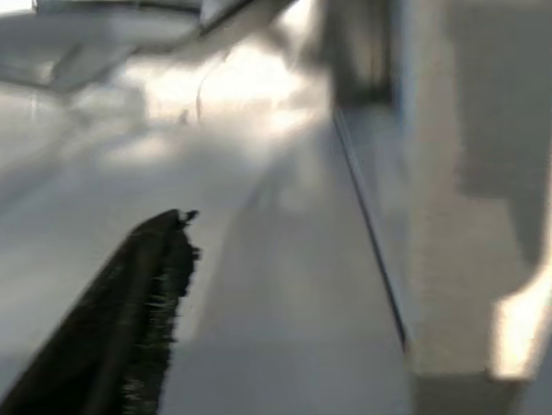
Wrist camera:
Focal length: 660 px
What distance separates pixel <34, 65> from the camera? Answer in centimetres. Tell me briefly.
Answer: From where the picture was taken, pixel <34, 65> is about 71.3 centimetres away.
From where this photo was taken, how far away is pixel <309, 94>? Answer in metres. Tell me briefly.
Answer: Measured from the camera, pixel <309, 94> is 0.807 metres away.
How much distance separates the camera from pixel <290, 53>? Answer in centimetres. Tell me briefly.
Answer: Seen from the camera, pixel <290, 53> lies at a depth of 80.5 centimetres.
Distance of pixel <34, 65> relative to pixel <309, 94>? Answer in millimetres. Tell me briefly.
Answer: The 3D distance between pixel <309, 94> and pixel <34, 65> comes to 306 millimetres.
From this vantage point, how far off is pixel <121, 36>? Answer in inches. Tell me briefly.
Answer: From the lens, pixel <121, 36> is about 25.3 inches away.
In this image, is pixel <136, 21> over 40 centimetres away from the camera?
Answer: Yes
